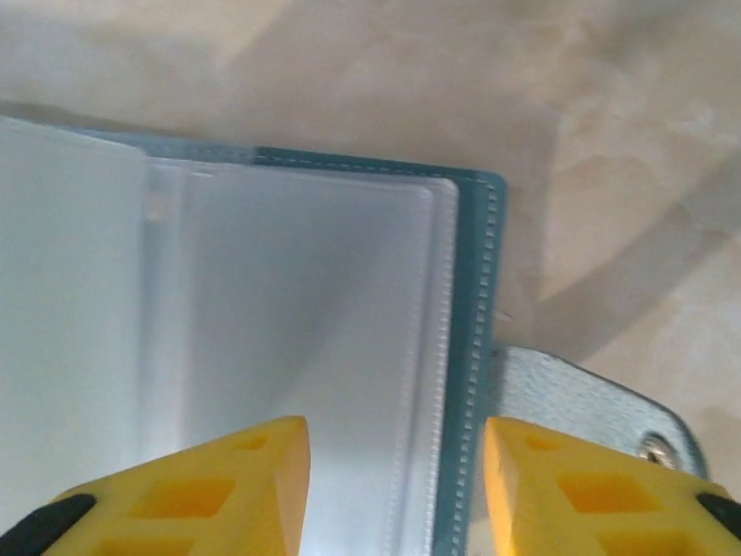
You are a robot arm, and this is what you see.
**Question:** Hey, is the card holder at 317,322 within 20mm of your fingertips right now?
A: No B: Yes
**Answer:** A

